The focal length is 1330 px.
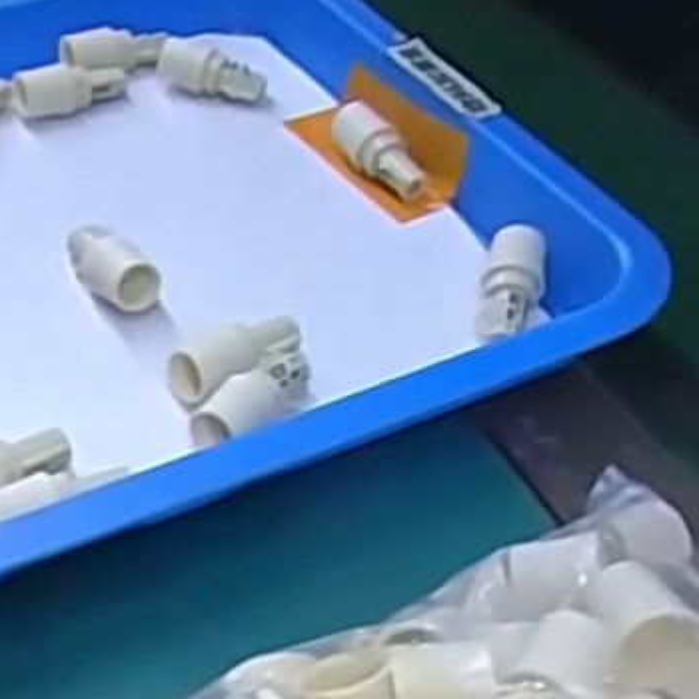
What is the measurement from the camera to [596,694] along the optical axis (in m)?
0.307

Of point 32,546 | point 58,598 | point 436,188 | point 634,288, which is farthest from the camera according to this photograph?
point 436,188

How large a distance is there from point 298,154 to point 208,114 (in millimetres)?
46

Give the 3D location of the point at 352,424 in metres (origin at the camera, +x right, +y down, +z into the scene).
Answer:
(0.001, 0.023, 0.418)

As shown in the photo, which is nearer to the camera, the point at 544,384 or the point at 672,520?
the point at 672,520

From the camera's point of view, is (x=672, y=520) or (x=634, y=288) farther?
(x=634, y=288)

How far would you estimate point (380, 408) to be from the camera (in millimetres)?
422

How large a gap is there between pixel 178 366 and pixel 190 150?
191 mm

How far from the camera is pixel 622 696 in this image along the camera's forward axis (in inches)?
12.07

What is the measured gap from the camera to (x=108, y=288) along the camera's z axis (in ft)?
1.604

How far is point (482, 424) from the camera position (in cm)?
46.1

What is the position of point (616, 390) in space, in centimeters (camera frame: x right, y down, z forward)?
(9.7, 1.5, 49.4)

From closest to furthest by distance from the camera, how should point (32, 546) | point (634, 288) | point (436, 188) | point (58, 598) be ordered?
1. point (32, 546)
2. point (58, 598)
3. point (634, 288)
4. point (436, 188)

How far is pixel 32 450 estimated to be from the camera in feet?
1.405

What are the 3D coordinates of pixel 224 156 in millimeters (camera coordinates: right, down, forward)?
(-58, -90, 618)

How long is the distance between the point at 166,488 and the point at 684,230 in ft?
0.889

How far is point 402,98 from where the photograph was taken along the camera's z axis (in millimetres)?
573

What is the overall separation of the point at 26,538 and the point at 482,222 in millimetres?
238

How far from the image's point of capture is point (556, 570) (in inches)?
13.27

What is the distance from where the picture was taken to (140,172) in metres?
0.611

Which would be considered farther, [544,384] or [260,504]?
[544,384]

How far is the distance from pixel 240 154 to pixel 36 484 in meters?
0.253

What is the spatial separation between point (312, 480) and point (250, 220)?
206mm
